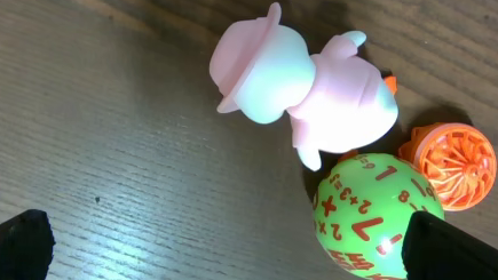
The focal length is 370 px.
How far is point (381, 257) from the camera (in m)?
0.174
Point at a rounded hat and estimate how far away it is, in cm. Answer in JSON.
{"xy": [239, 53], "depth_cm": 18.4}
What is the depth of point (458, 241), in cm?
7.4
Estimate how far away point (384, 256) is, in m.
0.174
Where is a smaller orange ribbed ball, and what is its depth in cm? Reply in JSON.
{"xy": [453, 162], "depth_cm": 21.4}
